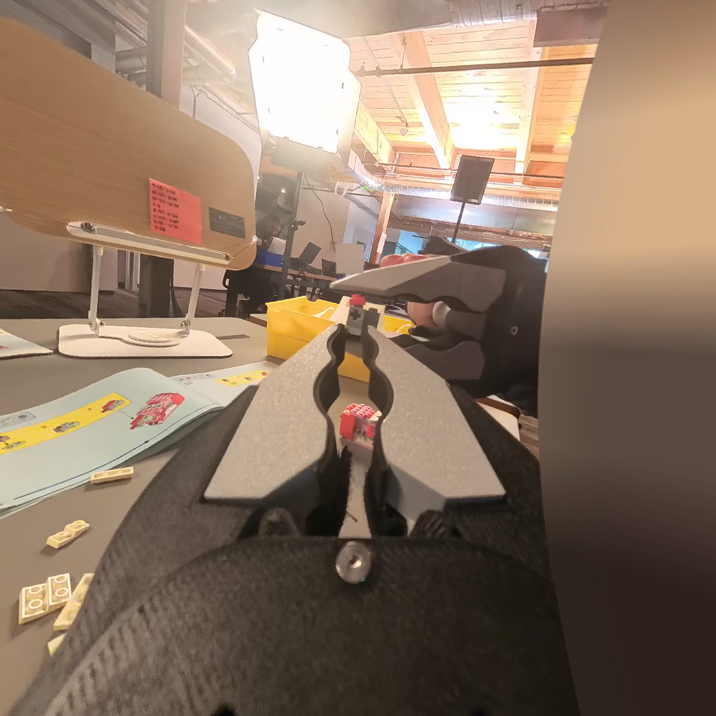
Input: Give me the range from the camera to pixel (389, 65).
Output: 373.4 cm
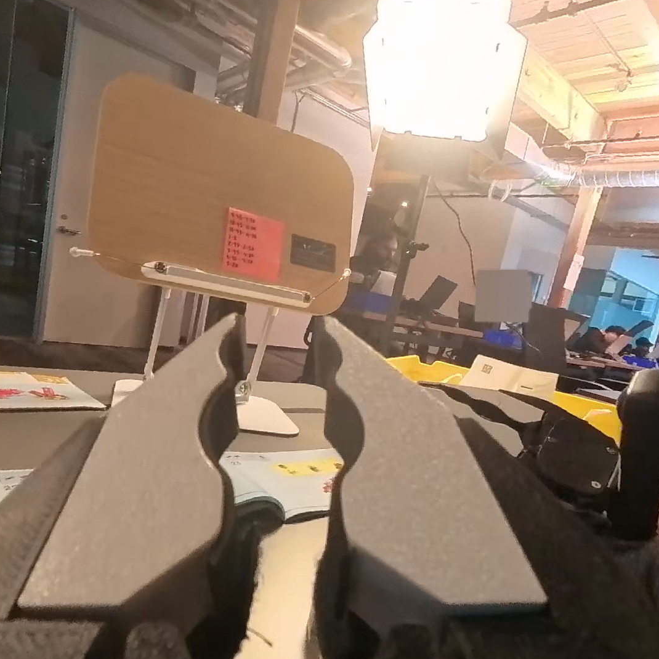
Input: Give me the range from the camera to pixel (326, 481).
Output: 47.0 cm
